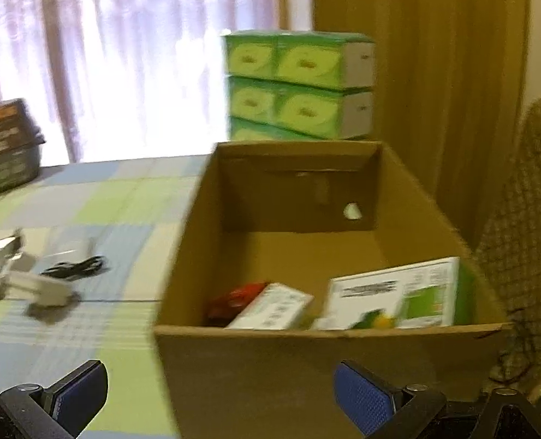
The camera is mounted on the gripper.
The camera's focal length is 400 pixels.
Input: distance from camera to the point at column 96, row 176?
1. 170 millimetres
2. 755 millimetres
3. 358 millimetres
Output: 2
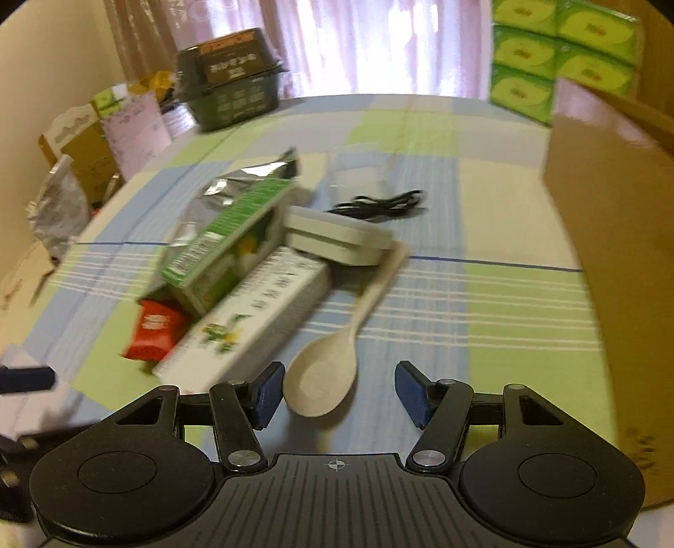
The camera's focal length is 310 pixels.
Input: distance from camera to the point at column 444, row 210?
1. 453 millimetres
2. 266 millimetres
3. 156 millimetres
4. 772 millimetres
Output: 2
